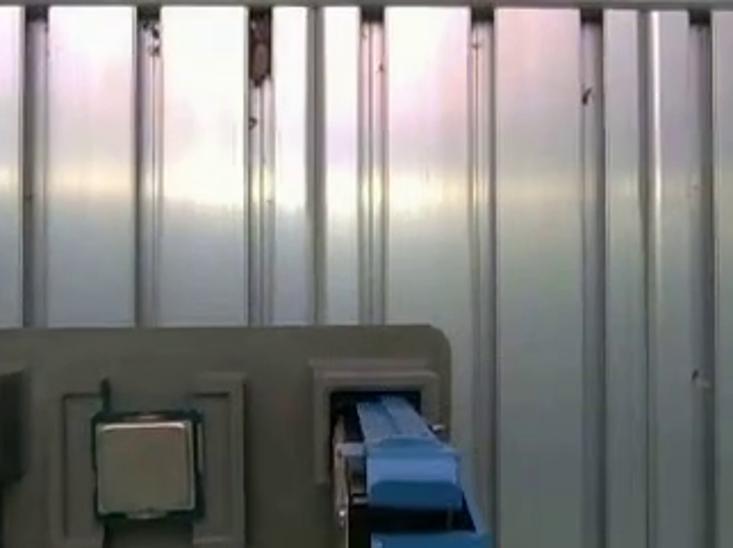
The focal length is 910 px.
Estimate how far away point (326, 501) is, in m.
0.310
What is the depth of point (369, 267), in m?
0.322
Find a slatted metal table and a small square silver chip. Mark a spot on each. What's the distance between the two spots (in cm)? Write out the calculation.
Slatted metal table: at (722, 299), depth ≈ 32.5 cm
Small square silver chip: at (146, 465), depth ≈ 29.7 cm
Gap across the image ≈ 20.9 cm
Depth gap = 32.5 - 29.7 = 2.8 cm
Total distance = sqrt(gap across the image^2 + depth gap^2) = sqrt(20.9^2 + 2.8^2) = 21.1 cm
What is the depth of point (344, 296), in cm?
32.0
